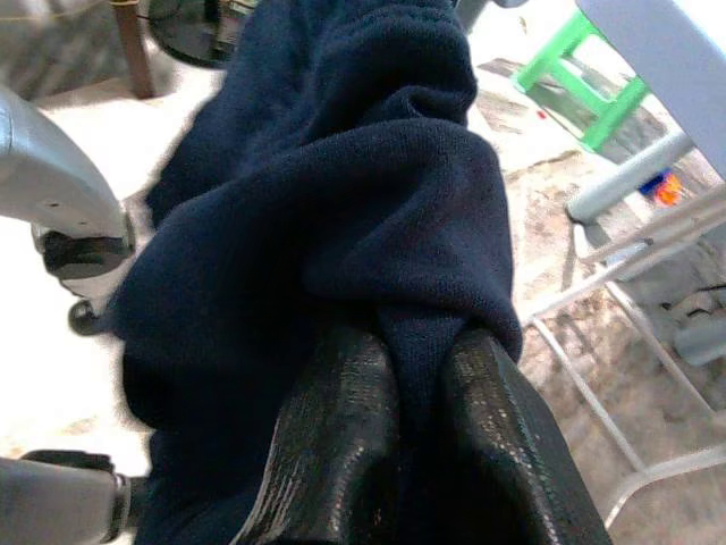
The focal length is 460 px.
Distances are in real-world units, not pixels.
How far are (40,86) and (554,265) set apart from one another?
1.168 m

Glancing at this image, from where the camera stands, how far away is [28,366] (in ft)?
2.420

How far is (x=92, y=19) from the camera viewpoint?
1.019 m

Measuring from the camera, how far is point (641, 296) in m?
1.101

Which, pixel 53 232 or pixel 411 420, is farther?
pixel 53 232

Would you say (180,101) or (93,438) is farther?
(180,101)

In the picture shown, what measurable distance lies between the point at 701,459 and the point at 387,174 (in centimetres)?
88.9

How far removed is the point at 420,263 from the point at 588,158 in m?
1.382

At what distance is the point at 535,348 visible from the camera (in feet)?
3.200

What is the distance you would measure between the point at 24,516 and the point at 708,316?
4.445ft

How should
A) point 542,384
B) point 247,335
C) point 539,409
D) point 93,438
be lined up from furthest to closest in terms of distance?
point 542,384 > point 93,438 > point 247,335 > point 539,409

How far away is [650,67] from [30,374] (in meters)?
0.894

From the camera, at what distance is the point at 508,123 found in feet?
4.075

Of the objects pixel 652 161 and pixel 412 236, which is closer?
pixel 412 236

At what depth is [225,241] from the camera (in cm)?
8.5

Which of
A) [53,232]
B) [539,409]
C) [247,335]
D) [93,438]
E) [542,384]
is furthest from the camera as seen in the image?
[542,384]

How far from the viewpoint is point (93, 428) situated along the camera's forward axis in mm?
721

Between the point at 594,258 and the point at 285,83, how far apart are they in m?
0.910

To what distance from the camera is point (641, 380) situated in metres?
0.990

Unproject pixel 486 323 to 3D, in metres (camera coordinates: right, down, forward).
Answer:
(0.019, 0.009, 0.073)

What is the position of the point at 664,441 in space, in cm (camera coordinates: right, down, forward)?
(61.9, 35.3, 94.6)

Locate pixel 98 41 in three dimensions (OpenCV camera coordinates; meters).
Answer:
(-0.586, -0.503, 1.002)

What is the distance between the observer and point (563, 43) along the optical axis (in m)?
1.177
